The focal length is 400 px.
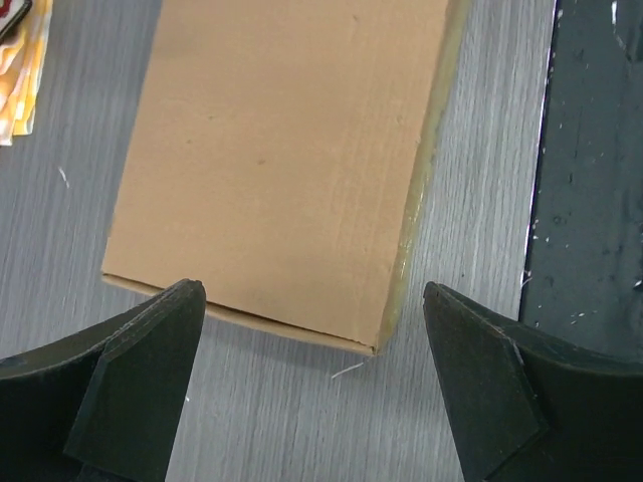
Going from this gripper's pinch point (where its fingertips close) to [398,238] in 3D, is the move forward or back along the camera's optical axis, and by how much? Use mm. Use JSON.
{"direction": "forward", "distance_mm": 52}

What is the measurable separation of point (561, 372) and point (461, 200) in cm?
20.0

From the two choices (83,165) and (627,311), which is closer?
(627,311)

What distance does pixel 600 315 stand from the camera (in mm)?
228

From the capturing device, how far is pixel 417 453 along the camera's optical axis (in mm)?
248

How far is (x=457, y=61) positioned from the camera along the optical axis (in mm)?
262

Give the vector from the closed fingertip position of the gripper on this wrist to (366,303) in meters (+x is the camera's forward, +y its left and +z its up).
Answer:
(0.054, -0.026, -0.013)

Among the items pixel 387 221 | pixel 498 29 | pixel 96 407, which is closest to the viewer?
pixel 96 407

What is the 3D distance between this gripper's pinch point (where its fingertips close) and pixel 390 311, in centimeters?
7.6

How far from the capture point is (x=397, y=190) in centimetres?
20.3

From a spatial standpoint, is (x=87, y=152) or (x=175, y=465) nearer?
(x=175, y=465)

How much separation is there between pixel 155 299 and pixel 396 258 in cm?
12.1

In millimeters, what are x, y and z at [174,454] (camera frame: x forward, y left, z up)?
(292, 111, -158)

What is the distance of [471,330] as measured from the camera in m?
0.105

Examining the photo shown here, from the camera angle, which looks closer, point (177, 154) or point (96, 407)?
point (96, 407)

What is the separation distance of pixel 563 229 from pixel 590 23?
0.131 metres

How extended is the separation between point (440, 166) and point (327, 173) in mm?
90

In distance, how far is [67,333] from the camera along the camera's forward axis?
32.7cm

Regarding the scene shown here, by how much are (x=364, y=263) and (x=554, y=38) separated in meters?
0.194

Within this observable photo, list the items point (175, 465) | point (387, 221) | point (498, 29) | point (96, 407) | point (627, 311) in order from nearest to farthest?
point (96, 407)
point (387, 221)
point (627, 311)
point (498, 29)
point (175, 465)

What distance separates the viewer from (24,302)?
1.123ft

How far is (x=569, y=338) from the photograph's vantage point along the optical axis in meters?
0.231

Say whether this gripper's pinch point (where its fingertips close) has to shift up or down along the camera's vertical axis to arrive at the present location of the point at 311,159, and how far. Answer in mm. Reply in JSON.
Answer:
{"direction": "up", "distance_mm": 64}

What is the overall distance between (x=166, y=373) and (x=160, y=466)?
0.026 m

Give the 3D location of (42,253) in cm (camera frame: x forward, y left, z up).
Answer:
(34.2, 24.5, -0.9)

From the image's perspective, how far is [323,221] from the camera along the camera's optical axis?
212 millimetres

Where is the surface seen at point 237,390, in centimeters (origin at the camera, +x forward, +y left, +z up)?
(28.3, 6.1, -10.6)
